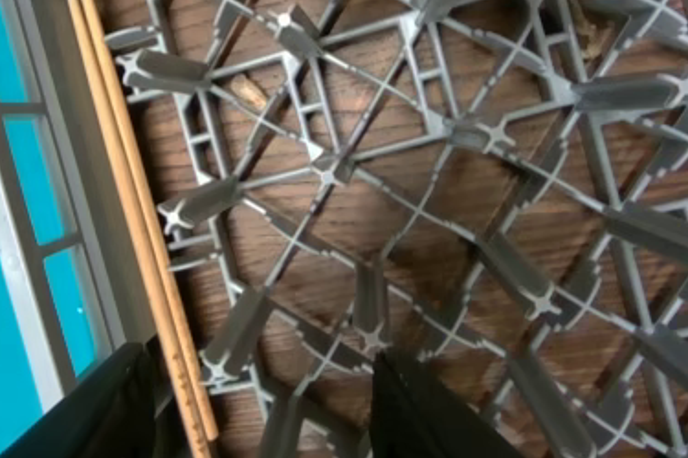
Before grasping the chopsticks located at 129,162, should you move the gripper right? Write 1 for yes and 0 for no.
0
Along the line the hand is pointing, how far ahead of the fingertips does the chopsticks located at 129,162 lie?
0.170 meters
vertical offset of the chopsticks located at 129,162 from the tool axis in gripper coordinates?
down: 0.042 meters
